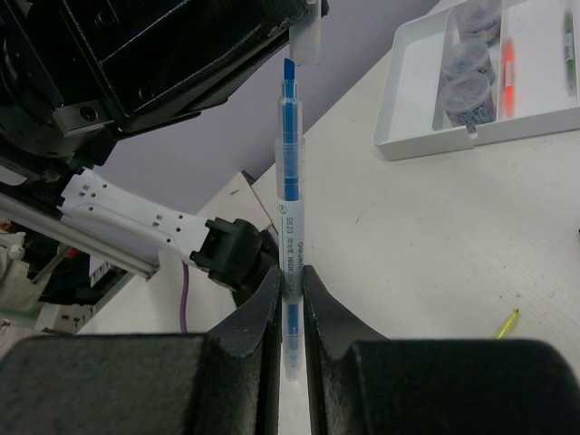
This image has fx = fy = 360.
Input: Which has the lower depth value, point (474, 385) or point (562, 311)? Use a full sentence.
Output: Of point (474, 385) and point (562, 311), the lower depth value goes to point (474, 385).
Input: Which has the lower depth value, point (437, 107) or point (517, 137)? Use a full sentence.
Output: Of point (437, 107) and point (517, 137), the lower depth value goes to point (517, 137).
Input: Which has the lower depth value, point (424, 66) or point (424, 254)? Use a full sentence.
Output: Of point (424, 66) and point (424, 254), the lower depth value goes to point (424, 254).
